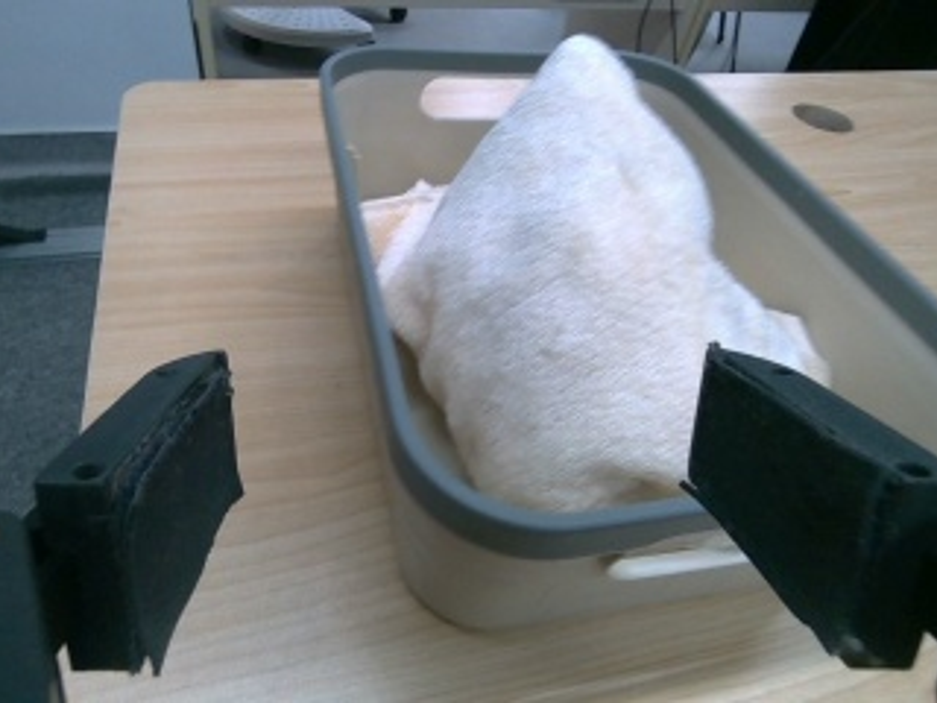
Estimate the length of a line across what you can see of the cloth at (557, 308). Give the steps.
True span: about 11.1 cm
Edges: (431, 393), (709, 208)
Span in the image = sqrt((709 - 431)^2 + (393 - 208)^2) = 334 px
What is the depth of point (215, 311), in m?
0.307
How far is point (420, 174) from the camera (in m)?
0.365
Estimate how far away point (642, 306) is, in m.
0.177
